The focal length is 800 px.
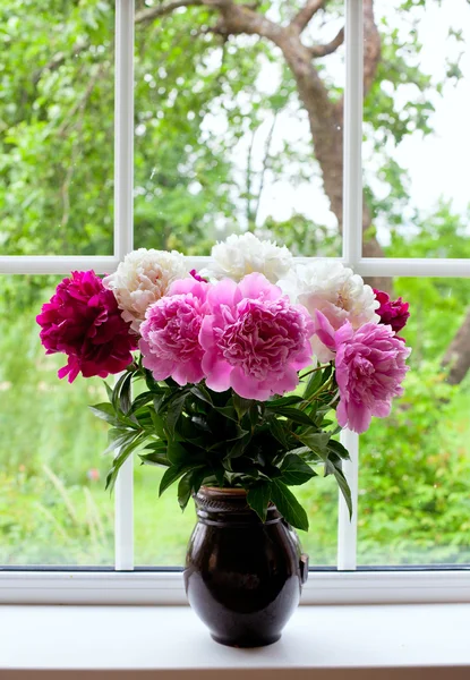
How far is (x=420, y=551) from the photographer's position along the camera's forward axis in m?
1.69

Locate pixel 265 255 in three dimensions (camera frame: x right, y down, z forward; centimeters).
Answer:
(4, -12, 117)

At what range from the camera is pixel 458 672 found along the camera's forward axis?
1266 millimetres

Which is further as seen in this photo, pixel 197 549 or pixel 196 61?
pixel 196 61

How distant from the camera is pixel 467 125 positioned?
170cm

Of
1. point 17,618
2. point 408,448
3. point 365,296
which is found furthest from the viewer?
point 408,448

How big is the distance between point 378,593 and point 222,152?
0.96 m

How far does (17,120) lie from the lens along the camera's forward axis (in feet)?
5.80

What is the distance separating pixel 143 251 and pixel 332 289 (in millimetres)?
284

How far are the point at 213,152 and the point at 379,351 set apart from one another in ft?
2.58

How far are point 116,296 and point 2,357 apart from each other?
26.1 inches

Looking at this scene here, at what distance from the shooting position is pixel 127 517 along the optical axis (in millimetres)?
1546

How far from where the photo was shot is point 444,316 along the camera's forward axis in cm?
181

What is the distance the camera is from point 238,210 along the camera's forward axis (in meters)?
1.72

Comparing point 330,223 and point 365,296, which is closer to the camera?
point 365,296

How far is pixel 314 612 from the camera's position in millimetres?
1516

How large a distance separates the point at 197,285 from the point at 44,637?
2.26 feet

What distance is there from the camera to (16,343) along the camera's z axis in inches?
67.5

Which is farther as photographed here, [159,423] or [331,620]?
[331,620]

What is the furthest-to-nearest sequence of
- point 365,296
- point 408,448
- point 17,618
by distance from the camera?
point 408,448, point 17,618, point 365,296

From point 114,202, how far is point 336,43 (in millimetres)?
583

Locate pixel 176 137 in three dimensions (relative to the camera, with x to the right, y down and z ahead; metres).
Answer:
(-0.13, -0.44, 1.73)

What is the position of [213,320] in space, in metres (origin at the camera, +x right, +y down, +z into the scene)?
(-0.03, -0.03, 1.08)
